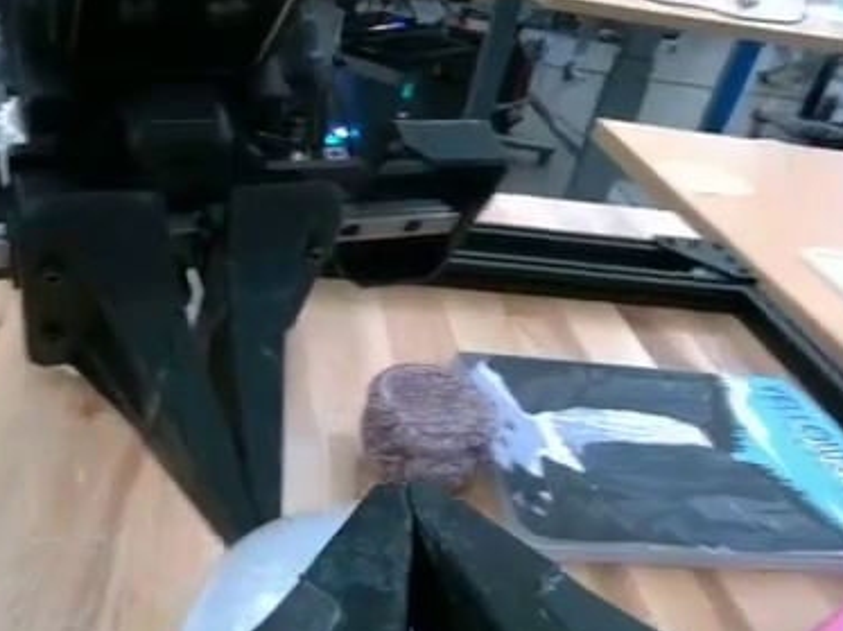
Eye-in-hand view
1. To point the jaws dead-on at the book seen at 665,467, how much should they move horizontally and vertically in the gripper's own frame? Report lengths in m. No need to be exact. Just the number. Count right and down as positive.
(+0.16, +0.11)
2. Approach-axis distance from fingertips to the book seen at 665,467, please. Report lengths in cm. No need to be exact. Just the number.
24
